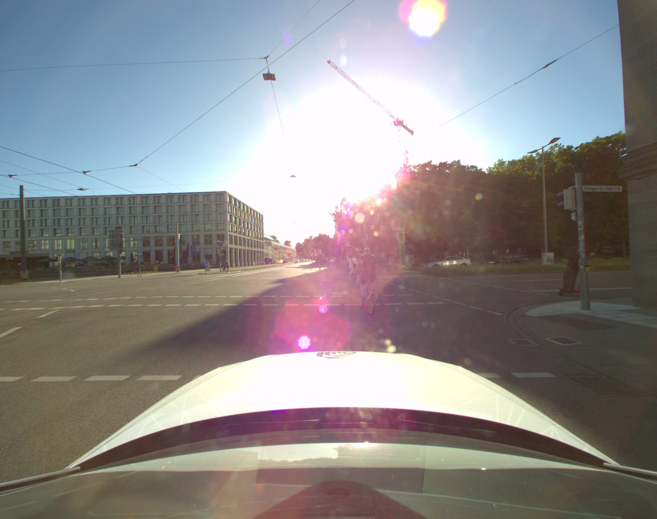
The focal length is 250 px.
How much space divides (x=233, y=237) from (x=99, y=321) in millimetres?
77105

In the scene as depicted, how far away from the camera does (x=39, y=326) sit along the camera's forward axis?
5895mm

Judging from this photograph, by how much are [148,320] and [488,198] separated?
125 feet

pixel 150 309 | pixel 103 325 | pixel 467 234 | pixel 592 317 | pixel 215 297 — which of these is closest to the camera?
pixel 592 317

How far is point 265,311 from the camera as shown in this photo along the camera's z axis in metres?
7.27

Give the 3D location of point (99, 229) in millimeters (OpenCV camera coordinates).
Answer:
(-70663, -8638, 74315)

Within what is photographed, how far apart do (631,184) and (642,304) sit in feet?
9.52

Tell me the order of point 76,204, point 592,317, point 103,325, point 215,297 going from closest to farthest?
point 592,317 → point 103,325 → point 215,297 → point 76,204

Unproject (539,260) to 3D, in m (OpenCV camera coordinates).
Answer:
(14.88, 0.18, 17.77)

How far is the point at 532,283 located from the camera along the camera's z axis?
38.2 feet

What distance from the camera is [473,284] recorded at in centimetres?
1206

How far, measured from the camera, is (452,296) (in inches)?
357

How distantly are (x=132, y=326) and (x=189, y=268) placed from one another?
63100 millimetres

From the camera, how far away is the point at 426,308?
7.33 metres

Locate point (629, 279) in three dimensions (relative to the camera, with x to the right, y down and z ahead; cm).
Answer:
(744, 54, 616)

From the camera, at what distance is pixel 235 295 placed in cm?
1044

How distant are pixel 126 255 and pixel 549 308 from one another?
315ft

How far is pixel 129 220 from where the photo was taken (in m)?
74.6

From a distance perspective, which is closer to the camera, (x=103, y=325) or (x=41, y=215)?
(x=103, y=325)

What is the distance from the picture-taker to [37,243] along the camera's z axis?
7438 centimetres

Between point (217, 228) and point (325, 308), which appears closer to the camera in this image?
point (325, 308)

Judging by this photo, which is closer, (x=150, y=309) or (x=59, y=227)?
(x=150, y=309)

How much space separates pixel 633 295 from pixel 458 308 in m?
4.04
